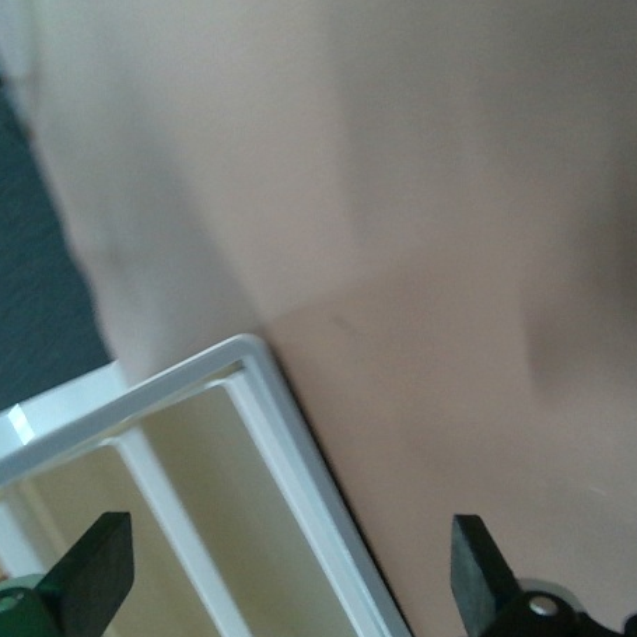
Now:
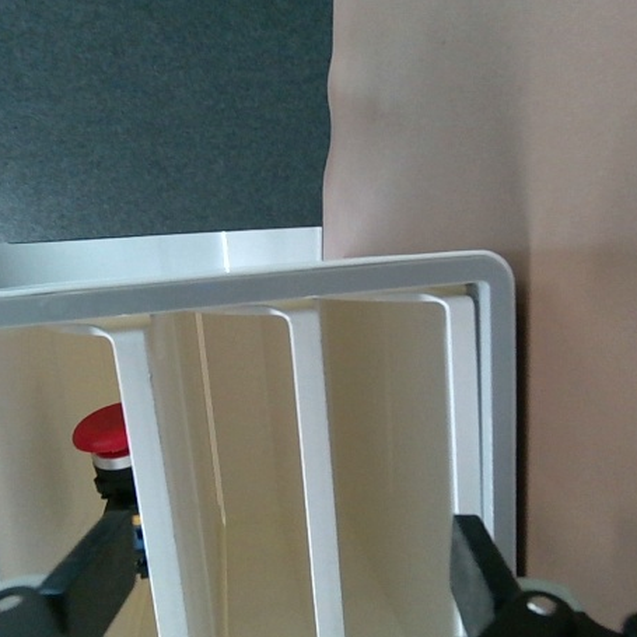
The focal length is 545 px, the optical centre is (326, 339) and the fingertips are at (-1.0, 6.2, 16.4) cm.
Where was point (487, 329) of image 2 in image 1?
[263, 385]
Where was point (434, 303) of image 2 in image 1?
[219, 384]
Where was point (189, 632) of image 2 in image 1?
out of view
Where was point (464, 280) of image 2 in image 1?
[232, 360]
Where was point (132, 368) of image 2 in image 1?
[6, 536]
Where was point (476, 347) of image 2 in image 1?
[262, 402]
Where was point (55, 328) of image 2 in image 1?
out of view
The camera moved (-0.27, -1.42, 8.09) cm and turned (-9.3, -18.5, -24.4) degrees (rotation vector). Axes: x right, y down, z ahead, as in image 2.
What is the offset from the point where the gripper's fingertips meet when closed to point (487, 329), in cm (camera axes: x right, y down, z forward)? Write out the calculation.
Match in image 1: (263, 385)
Lens distortion: small
Corrected for the turn = (263, 385) rotated by (9.3, 18.5, 24.4) degrees = (441, 305)
Disparity in x = 441 - 487 = -46 px
Pixels from centre = 441 - 326 = 115 px
Depth = (focal length · move right - pixels from centre · move ahead) / disparity = (545 · (-0.27) - 115 · 8.09) / (-46) = (-147.15 - 930.35) / (-46) = -1077.5 / (-46) = 23.4 cm
Right of the camera = (x - centre x) · depth / focal length = (487 - 326) · 23.4 / 545 = 6.9 cm
Down from the camera = (y - centre y) · depth / focal length = (329 - 339) · 23.4 / 545 = -0.4 cm
Offset = (right, down, depth) - fingertips = (6.9, -0.4, 23.4) - (-1.0, 6.2, 16.4) = (7.9, -6.6, 7.0) cm
Is that point where the fingertips would close? no
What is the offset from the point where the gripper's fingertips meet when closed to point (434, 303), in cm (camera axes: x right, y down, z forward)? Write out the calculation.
Match in image 1: (219, 384)
Lens distortion: small
Corrected for the turn = (219, 384) rotated by (9.3, 18.5, 24.4) degrees = (402, 286)
Disparity in x = 402 - 434 = -32 px
Pixels from centre = 402 - 326 = 76 px
Depth = (focal length · move right - pixels from centre · move ahead) / disparity = (545 · (-0.27) - 76 · 8.09) / (-32) = (-147.15 - 614.84) / (-32) = -761.99 / (-32) = 23.8 cm
Right of the camera = (x - centre x) · depth / focal length = (434 - 326) · 23.8 / 545 = 4.7 cm
Down from the camera = (y - centre y) · depth / focal length = (303 - 339) · 23.8 / 545 = -1.6 cm
Offset = (right, down, depth) - fingertips = (4.7, -1.6, 23.8) - (-1.0, 6.2, 16.4) = (5.7, -7.8, 7.4) cm
Is that point where the fingertips would close? no
